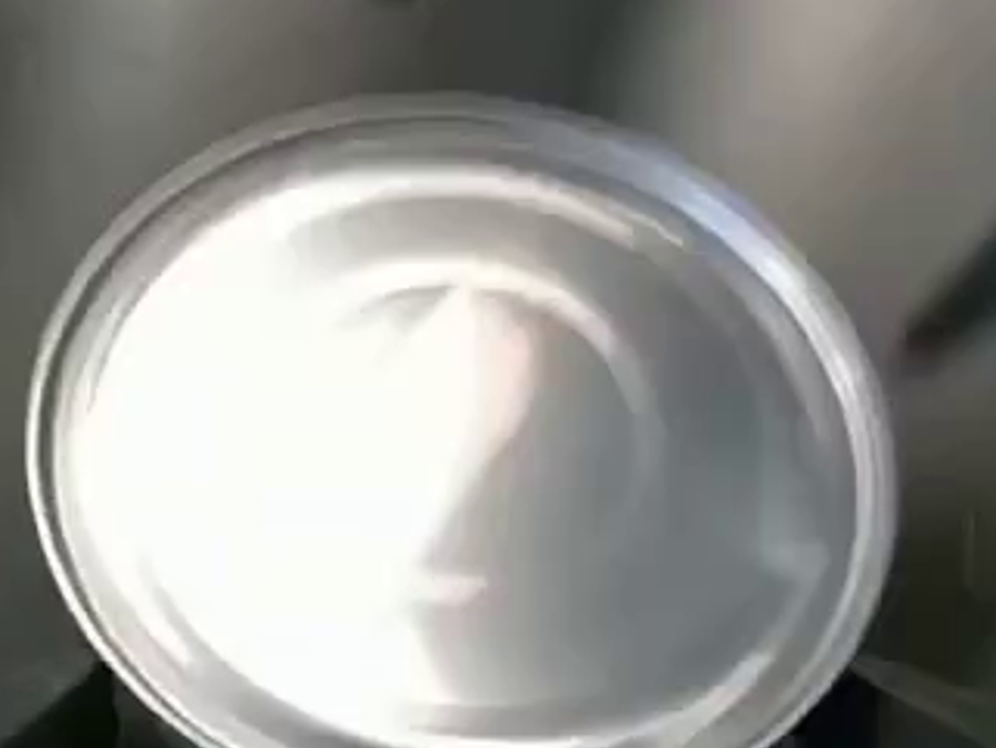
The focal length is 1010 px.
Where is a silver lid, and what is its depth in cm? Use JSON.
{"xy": [460, 448], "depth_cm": 9.5}
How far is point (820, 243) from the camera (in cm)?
15.4
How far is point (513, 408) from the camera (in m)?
0.10
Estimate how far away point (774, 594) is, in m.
0.09
